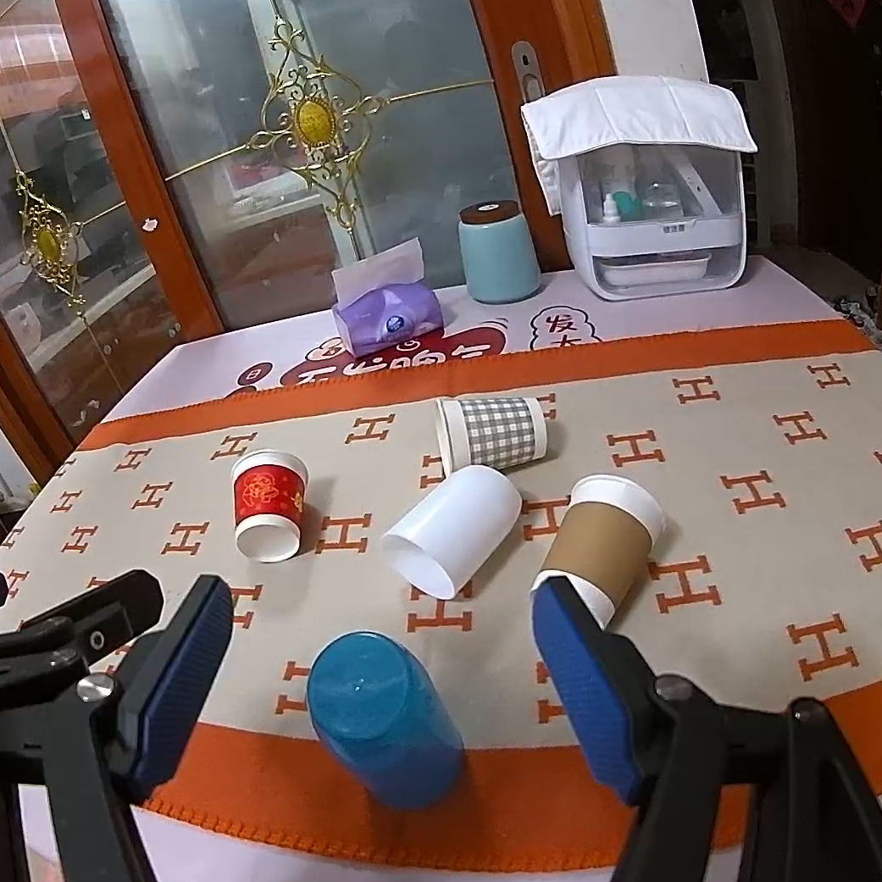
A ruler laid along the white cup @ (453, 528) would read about 106 millimetres.
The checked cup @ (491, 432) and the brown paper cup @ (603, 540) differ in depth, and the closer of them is the brown paper cup.
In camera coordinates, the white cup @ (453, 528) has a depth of 345 millimetres.
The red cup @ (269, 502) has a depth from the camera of 419 millimetres.
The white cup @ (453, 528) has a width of 62 millimetres.
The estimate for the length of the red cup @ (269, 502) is 97 millimetres.
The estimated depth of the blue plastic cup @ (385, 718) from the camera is 199 millimetres.
